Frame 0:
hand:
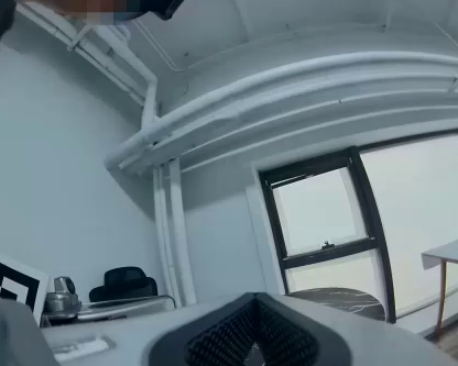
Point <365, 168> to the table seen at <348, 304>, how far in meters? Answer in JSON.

{"estimate_m": 1.2}

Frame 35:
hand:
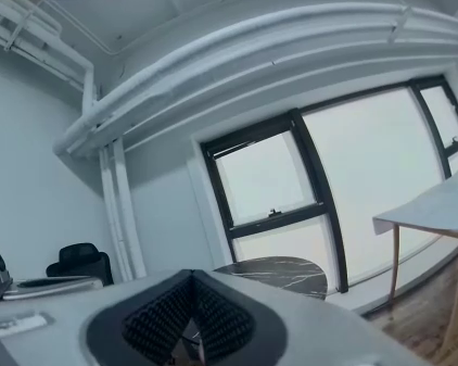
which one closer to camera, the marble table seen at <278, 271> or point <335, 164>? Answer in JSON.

{"estimate": "marble table seen at <278, 271>"}

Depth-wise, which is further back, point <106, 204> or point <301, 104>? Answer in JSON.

{"estimate": "point <301, 104>"}

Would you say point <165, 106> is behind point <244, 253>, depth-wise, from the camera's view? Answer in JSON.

{"estimate": false}

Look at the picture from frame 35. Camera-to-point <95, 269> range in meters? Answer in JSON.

{"estimate_m": 0.9}

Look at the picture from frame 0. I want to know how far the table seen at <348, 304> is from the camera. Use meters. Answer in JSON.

{"estimate_m": 0.6}

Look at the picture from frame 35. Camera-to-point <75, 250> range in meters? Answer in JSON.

{"estimate_m": 0.8}

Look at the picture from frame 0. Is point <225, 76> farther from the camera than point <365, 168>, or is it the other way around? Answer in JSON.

{"estimate": "point <225, 76>"}

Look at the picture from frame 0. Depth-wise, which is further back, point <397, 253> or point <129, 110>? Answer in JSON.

{"estimate": "point <129, 110>"}

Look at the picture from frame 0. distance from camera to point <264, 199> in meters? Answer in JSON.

{"estimate_m": 1.5}

